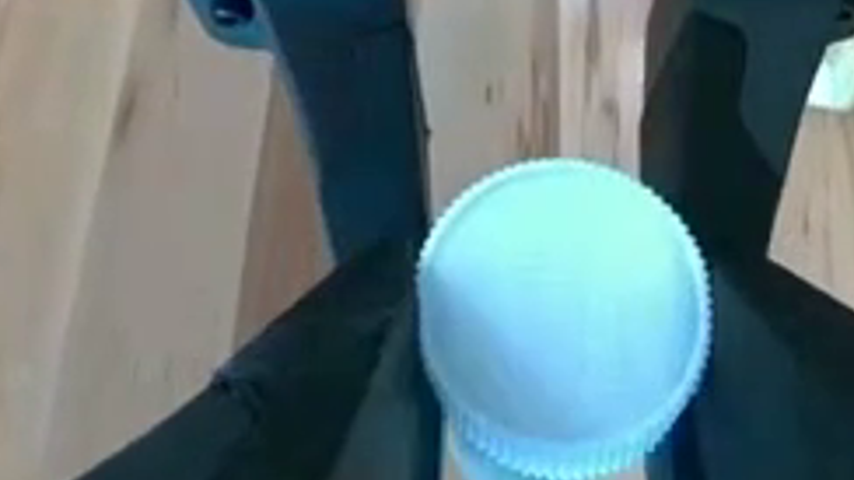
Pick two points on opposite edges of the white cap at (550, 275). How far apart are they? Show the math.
True size: about 2.7 cm
Edges: (511, 166), (618, 467)
Apparent size = sqrt((618 - 511)^2 + (467 - 166)^2) = 319 px
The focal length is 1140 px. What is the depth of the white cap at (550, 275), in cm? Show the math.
Depth = focal length * true size / apparent size = 1140 * 2.7 / 319 = 9.6 cm
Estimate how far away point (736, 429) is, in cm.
9.1
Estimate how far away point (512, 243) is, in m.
0.10
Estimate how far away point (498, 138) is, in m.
0.34
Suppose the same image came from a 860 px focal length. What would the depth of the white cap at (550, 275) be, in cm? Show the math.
Depth = focal length * true size / apparent size = 860 * 2.7 / 319 = 7.3 cm
